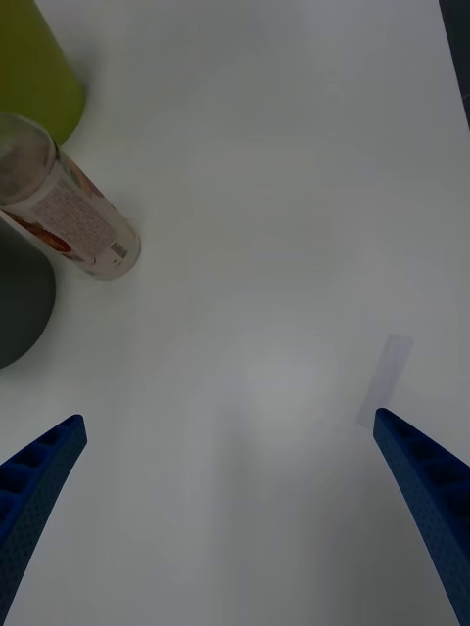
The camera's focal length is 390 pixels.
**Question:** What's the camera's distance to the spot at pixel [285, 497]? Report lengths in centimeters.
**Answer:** Around 30.4 centimeters.

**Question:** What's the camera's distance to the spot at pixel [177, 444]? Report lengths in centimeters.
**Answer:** Around 33.6 centimeters.

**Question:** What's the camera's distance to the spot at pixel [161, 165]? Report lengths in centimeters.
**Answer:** Around 42.6 centimeters.

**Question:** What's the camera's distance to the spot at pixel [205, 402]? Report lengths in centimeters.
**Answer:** Around 34.0 centimeters.

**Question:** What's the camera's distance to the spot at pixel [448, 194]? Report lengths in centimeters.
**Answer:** Around 34.0 centimeters.

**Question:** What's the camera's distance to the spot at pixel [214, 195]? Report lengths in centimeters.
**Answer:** Around 39.8 centimeters.

